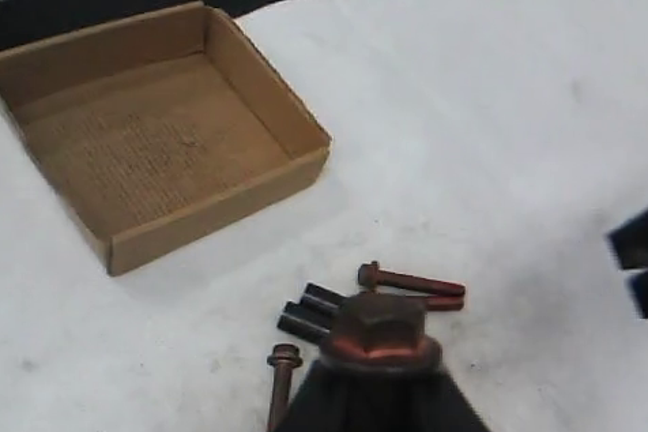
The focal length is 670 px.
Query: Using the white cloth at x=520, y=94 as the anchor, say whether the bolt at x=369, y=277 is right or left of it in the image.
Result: left
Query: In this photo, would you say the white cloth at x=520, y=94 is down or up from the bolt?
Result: up
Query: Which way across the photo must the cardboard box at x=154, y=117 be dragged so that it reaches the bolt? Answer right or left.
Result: right
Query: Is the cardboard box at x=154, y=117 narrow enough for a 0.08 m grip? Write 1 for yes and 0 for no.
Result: 0
